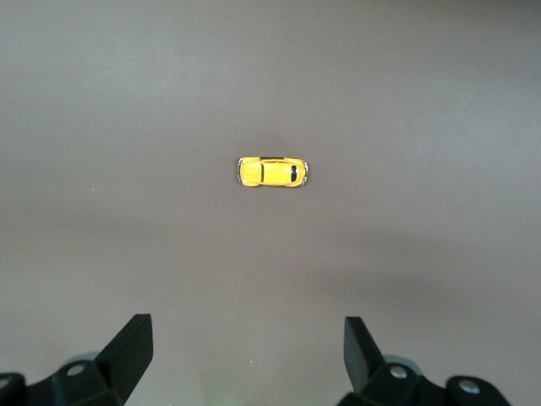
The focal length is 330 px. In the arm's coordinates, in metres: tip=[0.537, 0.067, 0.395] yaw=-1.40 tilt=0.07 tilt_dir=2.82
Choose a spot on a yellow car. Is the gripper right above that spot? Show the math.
Yellow car: pixel (256, 171)
Where the gripper would land: (271, 198)
Gap right in the picture ≈ -0.022 m
Gap up in the picture ≈ 0.048 m
Picture right, in the arm's axes = (cos(yaw), sin(yaw)) = (cos(-1.40), sin(-1.40)) = (0.170, -0.985)
Picture up, in the arm's axes = (-sin(yaw), cos(yaw)) = (0.985, 0.170)
Move = gap right × picture right + gap up × picture up = -0.022 × (0.170, -0.985) + 0.048 × (0.985, 0.170) = (0.044, 0.030) m
Target = tip + move = (0.537, 0.067) + (0.044, 0.030) = (0.581, 0.097) m
Distance to move = √(0.044² + 0.030²) = 0.053 m
Lined up (within 0.02 m)? 0.053 ≥ 0.02, so no
